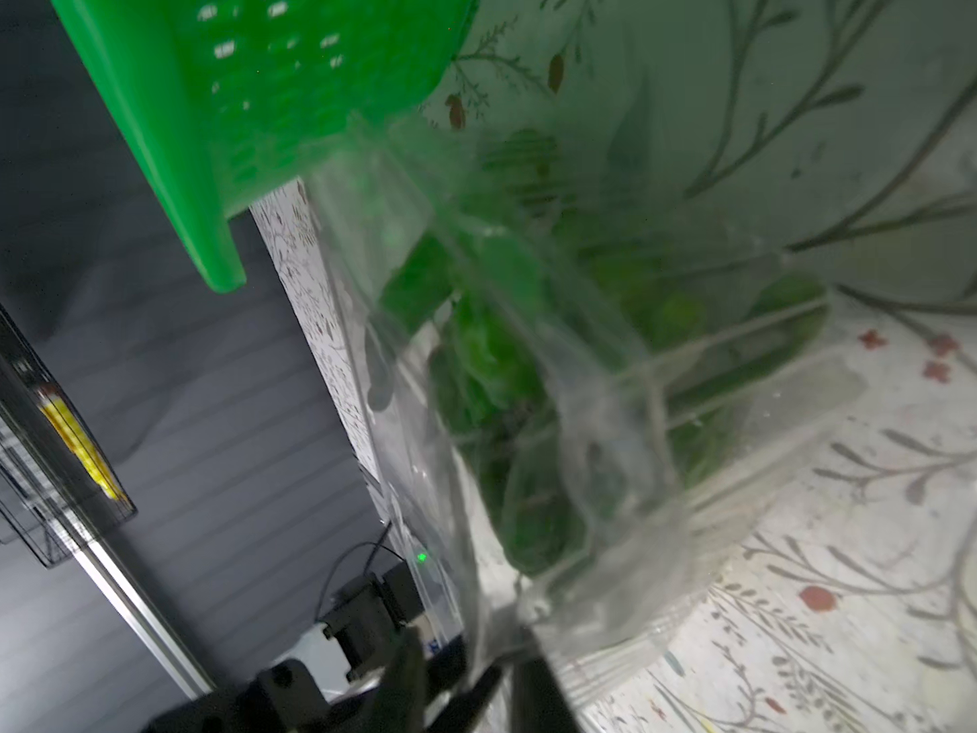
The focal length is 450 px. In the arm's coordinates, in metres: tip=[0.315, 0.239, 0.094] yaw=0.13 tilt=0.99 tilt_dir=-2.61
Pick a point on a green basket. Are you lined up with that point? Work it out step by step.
Green basket: at (229, 85)
Spot straight below the gripper: (719, 451)
Gap right in the picture ≈ -0.096 m
Gap up in the picture ≈ 0.077 m
Picture right, in the arm's axes = (cos(yaw), sin(yaw)) = (cos(0.13), sin(0.13)) = (0.992, 0.130)
Picture up, in the arm's axes = (-sin(yaw), cos(yaw)) = (-0.130, 0.992)
Move = gap right × picture right + gap up × picture up = -0.096 × (0.992, 0.130) + 0.077 × (-0.130, 0.992) = (-0.105, 0.064) m
New position = tip + move = (0.315, 0.239) + (-0.105, 0.064) = (0.210, 0.303) m
Distance to move = √((-0.105)² + 0.064²) = 0.123 m
Lined up (within 0.02 m)? 0.123 ≥ 0.02, so no
